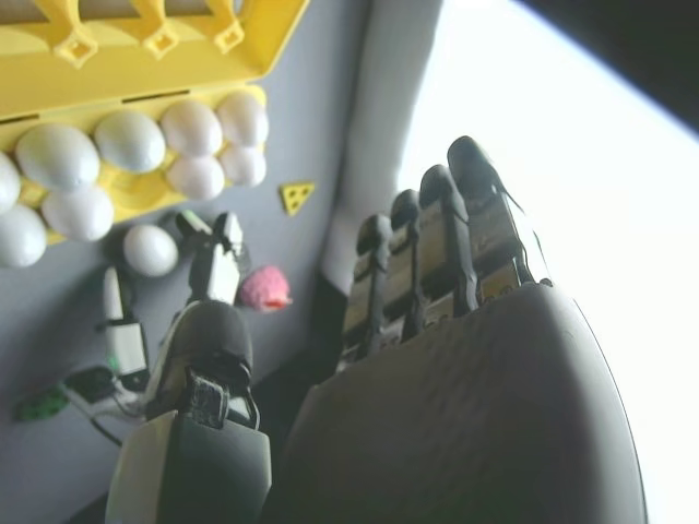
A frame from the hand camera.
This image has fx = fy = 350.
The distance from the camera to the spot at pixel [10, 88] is 17.2 cm.
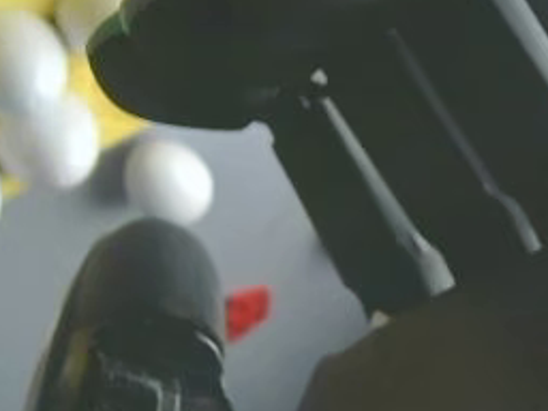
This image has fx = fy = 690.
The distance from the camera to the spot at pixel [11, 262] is 37.5 cm.
